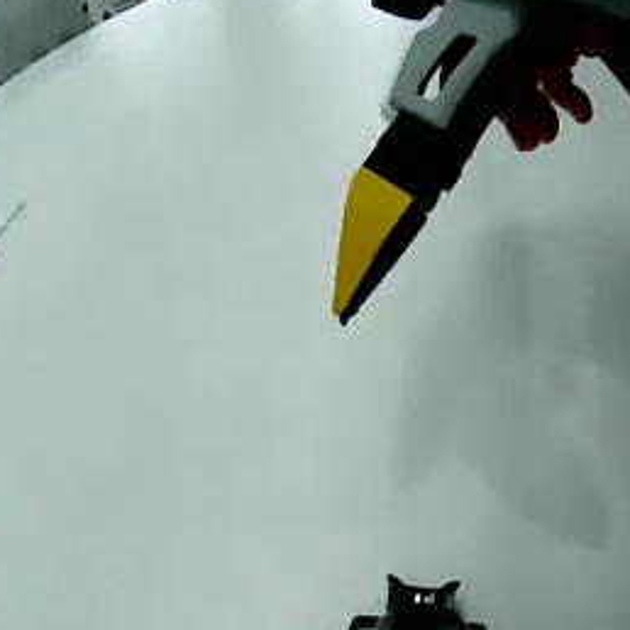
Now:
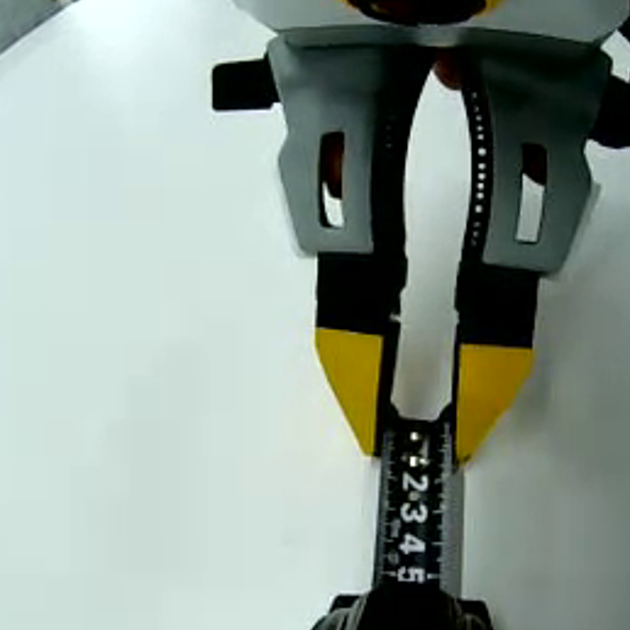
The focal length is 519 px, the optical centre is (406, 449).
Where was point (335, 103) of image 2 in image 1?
moved
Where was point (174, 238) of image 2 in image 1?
[209, 263]
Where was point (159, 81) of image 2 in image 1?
[196, 100]
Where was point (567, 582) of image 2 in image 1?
[560, 607]
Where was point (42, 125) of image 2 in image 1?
[77, 134]
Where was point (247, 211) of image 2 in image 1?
[280, 244]
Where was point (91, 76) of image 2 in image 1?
[127, 90]
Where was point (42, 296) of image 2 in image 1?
[76, 306]
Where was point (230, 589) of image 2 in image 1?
[252, 597]
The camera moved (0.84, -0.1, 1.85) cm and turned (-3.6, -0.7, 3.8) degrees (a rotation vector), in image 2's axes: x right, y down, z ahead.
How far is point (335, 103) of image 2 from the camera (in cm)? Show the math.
Same point in image 1: it moved, so can't triangulate
Estimated depth ≈ 11.4 cm
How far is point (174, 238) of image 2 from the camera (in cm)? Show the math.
Same point in image 1: (209, 263)
Lens distortion: too large to triangulate
Estimated depth ≈ 24.0 cm
